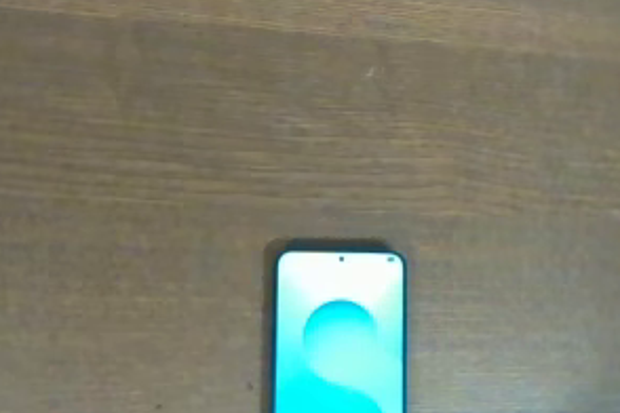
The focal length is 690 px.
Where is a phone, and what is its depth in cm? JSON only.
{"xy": [340, 378], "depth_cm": 37.8}
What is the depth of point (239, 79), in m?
0.398
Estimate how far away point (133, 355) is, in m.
0.367
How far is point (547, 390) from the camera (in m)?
0.411
